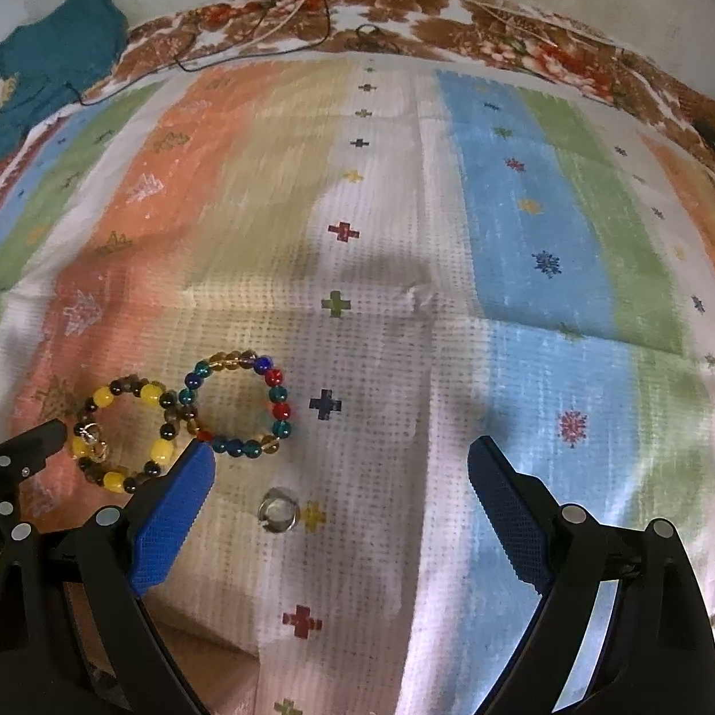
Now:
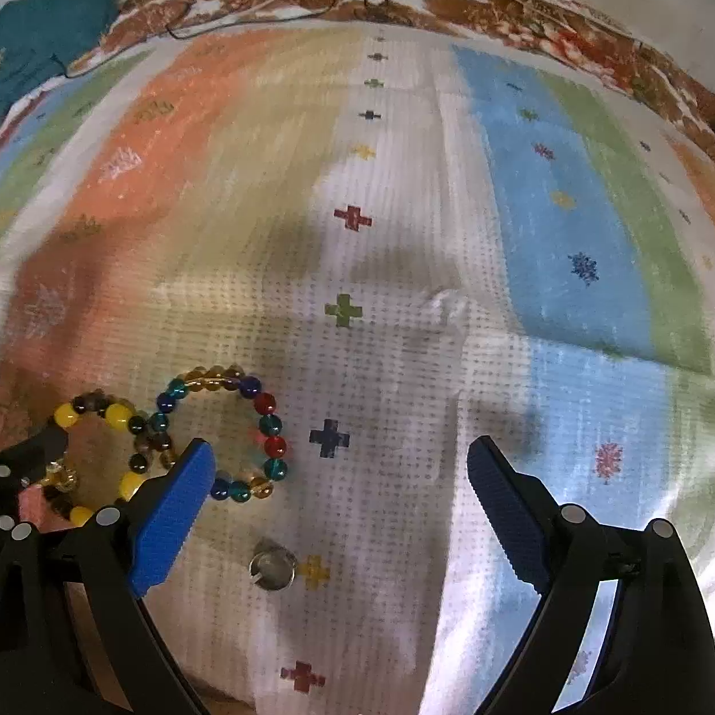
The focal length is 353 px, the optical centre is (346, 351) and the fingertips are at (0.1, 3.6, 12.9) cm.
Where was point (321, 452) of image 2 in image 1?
[319, 415]
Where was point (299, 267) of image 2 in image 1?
[300, 271]
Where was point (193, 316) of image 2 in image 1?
[215, 313]
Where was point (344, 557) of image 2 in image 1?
[337, 501]
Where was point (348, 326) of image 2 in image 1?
[340, 316]
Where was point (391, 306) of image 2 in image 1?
[373, 299]
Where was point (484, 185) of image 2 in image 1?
[456, 199]
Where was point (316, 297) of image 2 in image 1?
[314, 294]
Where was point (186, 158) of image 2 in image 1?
[203, 183]
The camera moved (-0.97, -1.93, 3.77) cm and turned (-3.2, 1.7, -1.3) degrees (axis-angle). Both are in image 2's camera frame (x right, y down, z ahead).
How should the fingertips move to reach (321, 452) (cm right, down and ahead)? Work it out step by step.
Match in image 1: (319, 415)
Lens distortion: small
With the camera's turn undone = (319, 415) rotated by (3.2, -1.7, 1.3) degrees = (307, 394)
Shift in y = 394 - 452 = -58 px
Pixels from centre = 394 - 351 = 43 px
Depth = (focal length × move down - pixels from centre × move ahead) / shift = (353 × (-1.93) - 43 × 3.77) / (-58) = (-681.29 - 162.11) / (-58) = -843.4 / (-58) = 14.5 cm
Right of the camera = (x - centre x) × depth / focal length = (321 - 346) × 14.5 / 353 = -1.0 cm
Down from the camera = (y - centre y) × depth / focal length = (452 - 351) × 14.5 / 353 = 4.1 cm
Offset = (right, down, depth) - fingertips = (-1.0, 4.1, 14.5) - (0.1, 3.6, 12.9) = (-1.1, 0.5, 1.6) cm
Would the fingertips close on that exact spot? maybe
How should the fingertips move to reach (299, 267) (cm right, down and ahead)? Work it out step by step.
Match in image 1: (300, 271)
Lens distortion: small
With the camera's turn undone = (300, 271) rotated by (3.2, -1.7, 1.3) degrees = (291, 248)
Shift in y = 248 - 267 = -19 px
Pixels from centre = 248 - 351 = -103 px
Depth = (focal length × move down - pixels from centre × move ahead) / shift = (353 × (-1.93) - (-103) × 3.77) / (-19) = (-681.29 - (-388.31)) / (-19) = -292.98 / (-19) = 15.4 cm
Right of the camera = (x - centre x) × depth / focal length = (299 - 346) × 15.4 / 353 = -2.1 cm
Down from the camera = (y - centre y) × depth / focal length = (267 - 351) × 15.4 / 353 = -3.7 cm
Offset = (right, down, depth) - fingertips = (-2.1, -3.7, 15.4) - (0.1, 3.6, 12.9) = (-2.2, -7.3, 2.5) cm
Would the fingertips close on that exact spot? no
